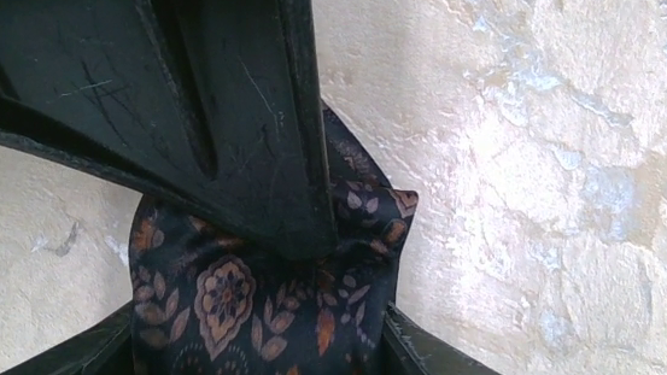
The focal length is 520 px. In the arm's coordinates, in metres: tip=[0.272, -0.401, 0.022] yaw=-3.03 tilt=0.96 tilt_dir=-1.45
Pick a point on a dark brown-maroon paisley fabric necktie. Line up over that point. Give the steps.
Dark brown-maroon paisley fabric necktie: at (257, 326)
Going straight down, the gripper lands at: (265, 296)
Gap right in the picture ≈ 0.001 m
Gap up in the picture ≈ -0.004 m
Picture right, in the arm's axes = (cos(yaw), sin(yaw)) = (cos(-3.03), sin(-3.03)) = (-0.994, -0.111)
Picture up, in the arm's axes = (-sin(yaw), cos(yaw)) = (0.111, -0.994)
Move = gap right × picture right + gap up × picture up = 0.001 × (-0.994, -0.111) + (-0.004) × (0.111, -0.994) = (-0.001, 0.004) m
New position = tip + move = (0.272, -0.401) + (-0.001, 0.004) = (0.271, -0.397) m
Length of the move = √((-0.001)² + 0.004²) = 0.004 m
Already lined up (within 0.02 m)? 0.004 < 0.02, so yes
